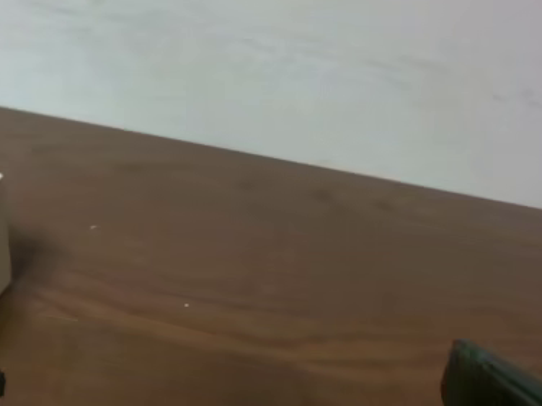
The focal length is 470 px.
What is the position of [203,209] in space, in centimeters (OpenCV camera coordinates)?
(-7.0, 0.7, 48.1)

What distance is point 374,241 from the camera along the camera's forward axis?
499 millimetres

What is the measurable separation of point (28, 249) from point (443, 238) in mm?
423

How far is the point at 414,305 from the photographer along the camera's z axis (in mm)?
419

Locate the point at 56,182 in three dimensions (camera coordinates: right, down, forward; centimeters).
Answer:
(-22.2, -2.2, 46.1)

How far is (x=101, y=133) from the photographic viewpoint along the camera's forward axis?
58.8 centimetres

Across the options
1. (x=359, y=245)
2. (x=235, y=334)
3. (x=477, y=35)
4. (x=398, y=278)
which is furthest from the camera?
(x=477, y=35)

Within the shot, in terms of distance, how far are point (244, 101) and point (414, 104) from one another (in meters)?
0.202

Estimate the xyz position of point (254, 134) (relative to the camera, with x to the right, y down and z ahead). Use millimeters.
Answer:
(-23, -88, 605)

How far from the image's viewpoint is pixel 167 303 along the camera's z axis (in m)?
0.351

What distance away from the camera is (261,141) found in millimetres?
610

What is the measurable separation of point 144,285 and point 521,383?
317mm

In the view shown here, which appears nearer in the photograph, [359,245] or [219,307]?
[219,307]

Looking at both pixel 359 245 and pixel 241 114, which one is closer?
pixel 359 245

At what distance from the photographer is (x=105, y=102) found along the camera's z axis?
1.932ft

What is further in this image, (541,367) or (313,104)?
(313,104)

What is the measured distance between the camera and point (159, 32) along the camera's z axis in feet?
1.783

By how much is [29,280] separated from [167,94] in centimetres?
31.9

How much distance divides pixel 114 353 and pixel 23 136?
356 millimetres

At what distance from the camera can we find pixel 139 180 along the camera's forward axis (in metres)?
0.502

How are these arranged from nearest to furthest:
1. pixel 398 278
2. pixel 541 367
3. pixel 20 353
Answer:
1. pixel 20 353
2. pixel 541 367
3. pixel 398 278

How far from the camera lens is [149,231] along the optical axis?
426mm

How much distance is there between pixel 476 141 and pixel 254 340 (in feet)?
1.337
